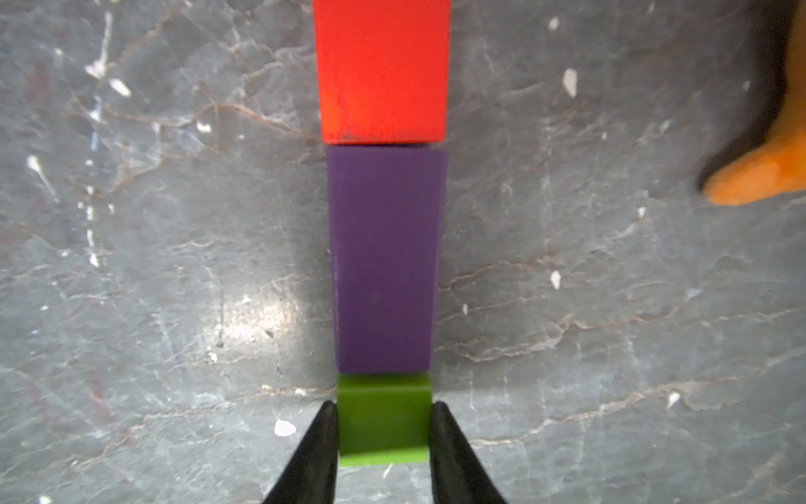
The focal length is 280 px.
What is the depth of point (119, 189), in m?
0.080
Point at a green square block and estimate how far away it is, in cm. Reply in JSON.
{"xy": [383, 431], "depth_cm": 8.5}
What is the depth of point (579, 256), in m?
0.096
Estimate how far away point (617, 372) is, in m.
0.111
